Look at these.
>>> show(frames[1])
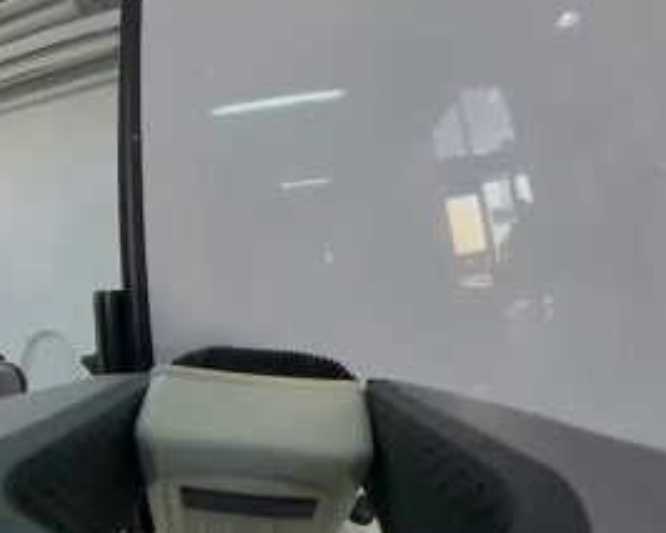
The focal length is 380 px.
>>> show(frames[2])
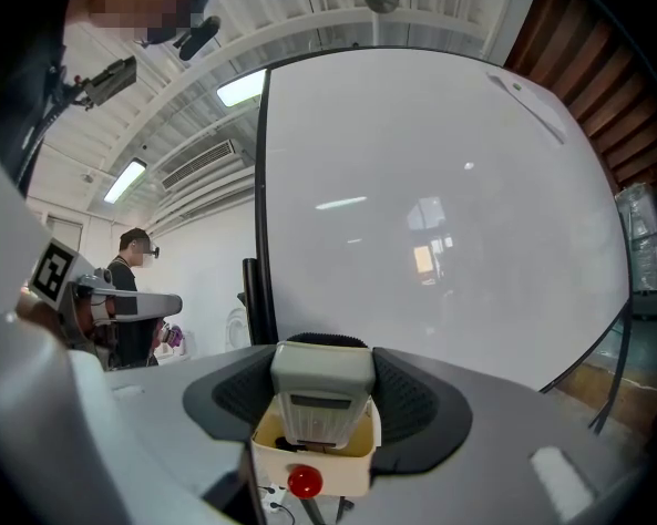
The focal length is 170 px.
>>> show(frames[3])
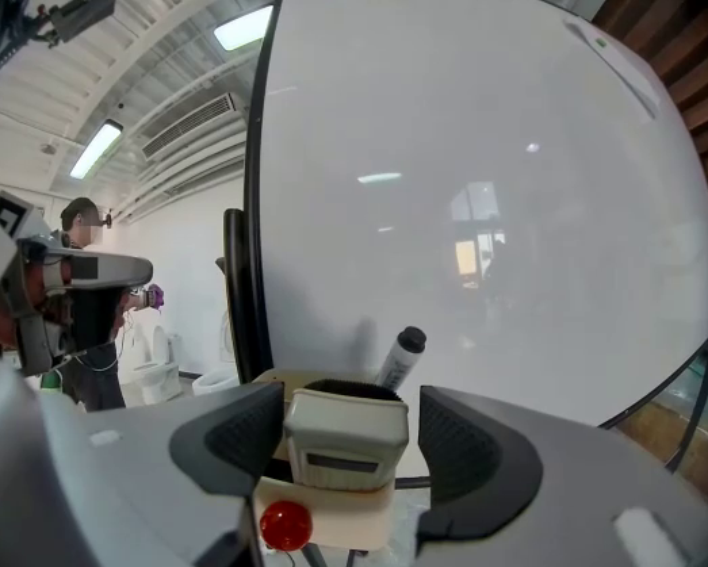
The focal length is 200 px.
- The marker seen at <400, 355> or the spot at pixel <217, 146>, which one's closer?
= marker seen at <400, 355>
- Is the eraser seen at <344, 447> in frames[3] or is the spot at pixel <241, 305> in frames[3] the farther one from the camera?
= spot at pixel <241, 305> in frames[3]
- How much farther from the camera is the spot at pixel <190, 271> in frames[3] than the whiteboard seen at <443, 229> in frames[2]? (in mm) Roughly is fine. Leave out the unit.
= 2038
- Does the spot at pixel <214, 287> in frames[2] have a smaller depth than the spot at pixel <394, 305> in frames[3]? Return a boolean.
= False
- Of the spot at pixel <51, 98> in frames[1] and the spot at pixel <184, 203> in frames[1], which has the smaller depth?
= spot at pixel <184, 203> in frames[1]
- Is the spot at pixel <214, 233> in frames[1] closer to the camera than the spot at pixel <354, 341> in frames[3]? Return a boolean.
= False
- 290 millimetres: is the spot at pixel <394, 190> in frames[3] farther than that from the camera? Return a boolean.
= False
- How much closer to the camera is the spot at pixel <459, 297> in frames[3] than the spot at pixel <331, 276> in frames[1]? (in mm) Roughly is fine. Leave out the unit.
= 85
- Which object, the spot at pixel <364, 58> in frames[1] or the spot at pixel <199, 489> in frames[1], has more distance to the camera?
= spot at pixel <364, 58> in frames[1]
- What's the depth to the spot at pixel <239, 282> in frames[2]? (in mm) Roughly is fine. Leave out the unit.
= 2171
